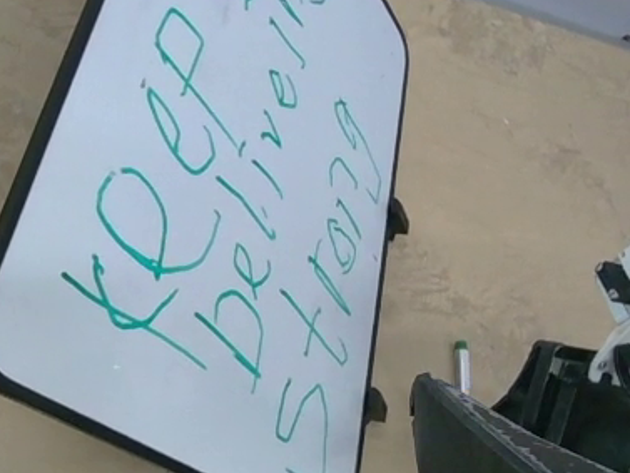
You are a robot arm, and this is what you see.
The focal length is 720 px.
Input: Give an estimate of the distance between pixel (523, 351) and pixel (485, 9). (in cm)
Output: 36.7
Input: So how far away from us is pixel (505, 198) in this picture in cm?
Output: 67.9
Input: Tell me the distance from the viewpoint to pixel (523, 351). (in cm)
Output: 61.6
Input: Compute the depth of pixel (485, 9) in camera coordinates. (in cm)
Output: 77.7
